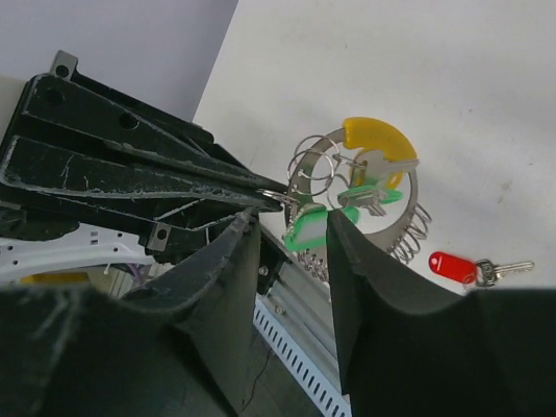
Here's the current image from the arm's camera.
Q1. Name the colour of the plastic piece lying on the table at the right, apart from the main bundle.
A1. Red

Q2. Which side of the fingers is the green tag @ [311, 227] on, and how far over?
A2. Right 0.8 centimetres

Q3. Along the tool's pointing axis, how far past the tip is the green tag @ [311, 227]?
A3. 2.0 centimetres

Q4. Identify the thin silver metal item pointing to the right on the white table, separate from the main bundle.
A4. A key

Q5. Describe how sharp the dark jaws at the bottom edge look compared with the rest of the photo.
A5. The dark jaws at the bottom are blurry, while the objects beyond them look sharper.

